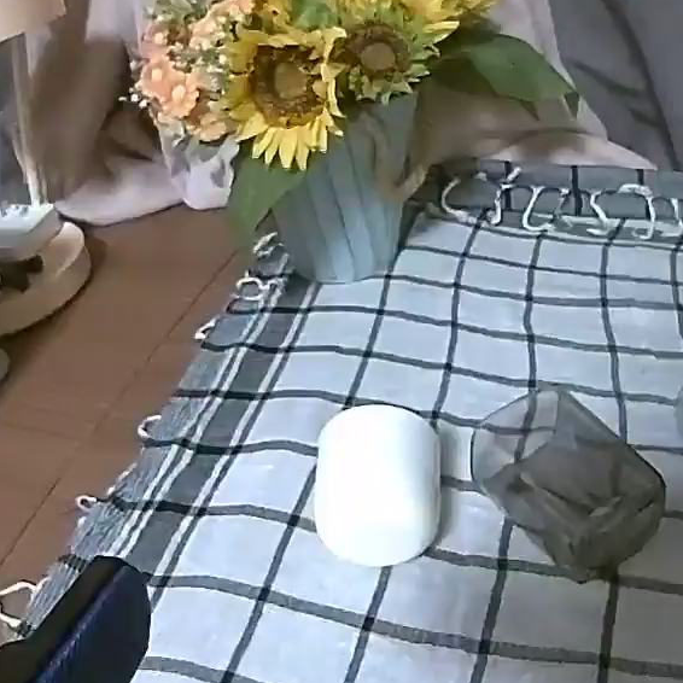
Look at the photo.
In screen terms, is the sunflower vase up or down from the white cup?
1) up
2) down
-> 1
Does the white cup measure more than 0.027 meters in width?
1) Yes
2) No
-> 1
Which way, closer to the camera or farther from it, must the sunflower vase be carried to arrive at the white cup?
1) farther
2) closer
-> 2
